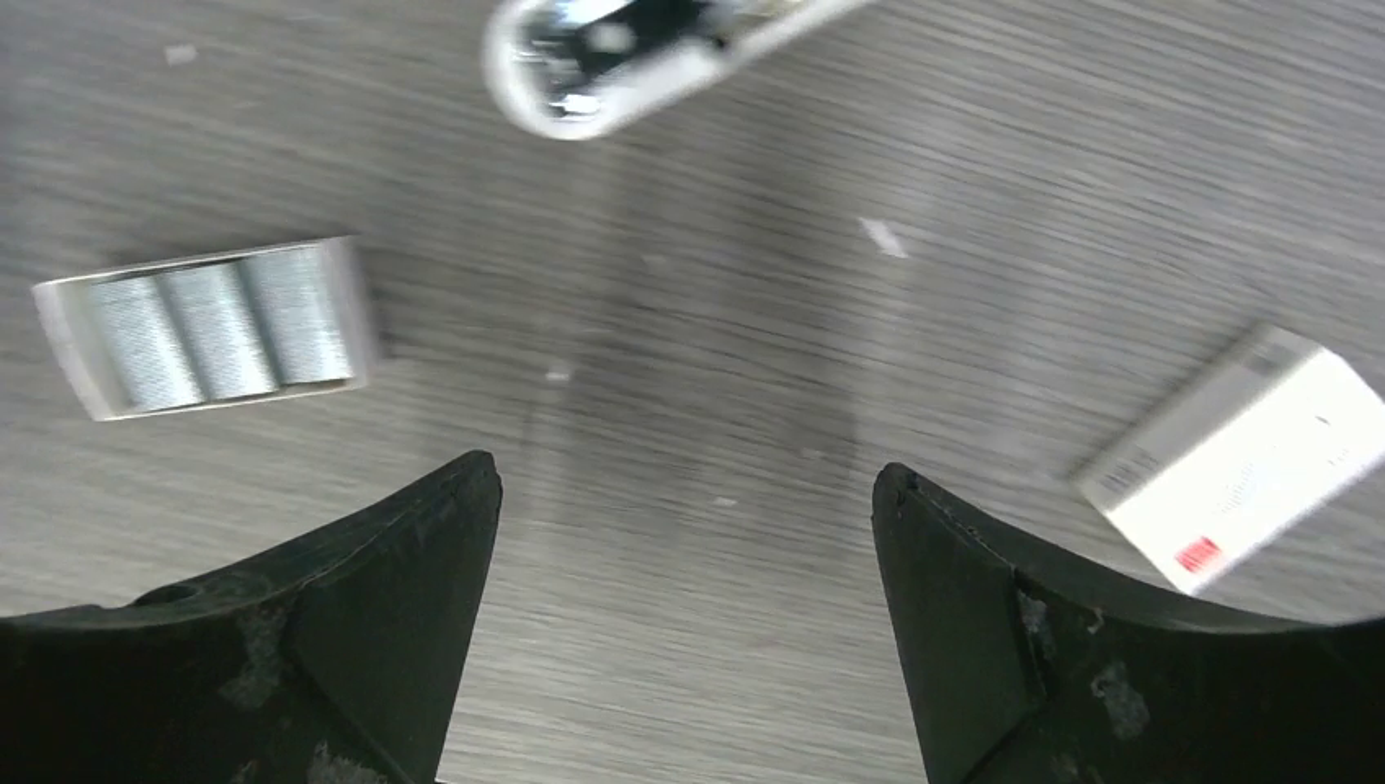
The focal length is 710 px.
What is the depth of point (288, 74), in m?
0.14
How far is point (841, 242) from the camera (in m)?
0.15
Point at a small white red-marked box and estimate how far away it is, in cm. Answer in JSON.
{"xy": [1250, 458], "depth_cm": 15.0}
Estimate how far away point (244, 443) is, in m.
0.16
